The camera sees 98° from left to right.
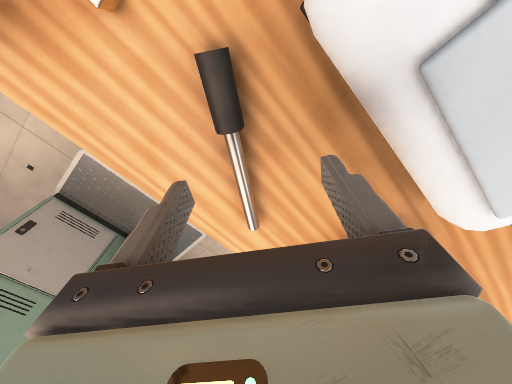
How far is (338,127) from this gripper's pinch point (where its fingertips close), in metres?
0.082

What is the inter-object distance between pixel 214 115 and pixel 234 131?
0.056ft

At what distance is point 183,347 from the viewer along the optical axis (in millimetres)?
46

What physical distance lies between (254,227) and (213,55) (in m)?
0.144

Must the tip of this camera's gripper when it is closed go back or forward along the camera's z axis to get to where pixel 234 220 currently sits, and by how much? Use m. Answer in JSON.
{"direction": "forward", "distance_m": 0.071}

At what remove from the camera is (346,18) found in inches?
3.83

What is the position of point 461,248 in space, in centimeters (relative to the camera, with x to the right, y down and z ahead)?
(22.4, 6.2, 24.1)

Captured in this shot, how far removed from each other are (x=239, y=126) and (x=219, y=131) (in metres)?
0.015

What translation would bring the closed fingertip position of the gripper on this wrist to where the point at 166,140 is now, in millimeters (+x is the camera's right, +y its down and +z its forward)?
(-71, -34, 27)

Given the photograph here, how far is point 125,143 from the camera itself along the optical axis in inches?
7.16

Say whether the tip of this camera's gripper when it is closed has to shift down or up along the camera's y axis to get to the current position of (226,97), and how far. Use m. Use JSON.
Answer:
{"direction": "up", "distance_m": 0.053}

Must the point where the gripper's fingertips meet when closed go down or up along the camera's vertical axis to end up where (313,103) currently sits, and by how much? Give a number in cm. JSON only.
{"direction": "up", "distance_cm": 5.8}

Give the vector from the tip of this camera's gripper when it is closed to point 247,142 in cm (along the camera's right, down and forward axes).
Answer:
(-0.5, -3.3, 2.8)

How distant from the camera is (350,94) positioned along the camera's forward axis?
0.160 metres

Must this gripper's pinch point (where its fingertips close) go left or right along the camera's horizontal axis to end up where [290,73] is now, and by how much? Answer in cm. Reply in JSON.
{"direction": "right", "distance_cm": 2.6}

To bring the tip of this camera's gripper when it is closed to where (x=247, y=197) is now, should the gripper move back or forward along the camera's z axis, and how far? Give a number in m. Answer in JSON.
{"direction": "forward", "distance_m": 0.040}

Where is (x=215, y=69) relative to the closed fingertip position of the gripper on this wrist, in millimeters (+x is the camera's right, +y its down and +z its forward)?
(-23, -66, -20)

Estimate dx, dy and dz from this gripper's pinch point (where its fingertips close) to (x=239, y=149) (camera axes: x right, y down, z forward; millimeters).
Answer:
(-11, -25, 16)

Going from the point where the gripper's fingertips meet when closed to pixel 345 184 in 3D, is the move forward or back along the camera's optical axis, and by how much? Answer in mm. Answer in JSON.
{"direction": "back", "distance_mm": 44}

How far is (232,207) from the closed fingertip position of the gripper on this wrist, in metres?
0.070
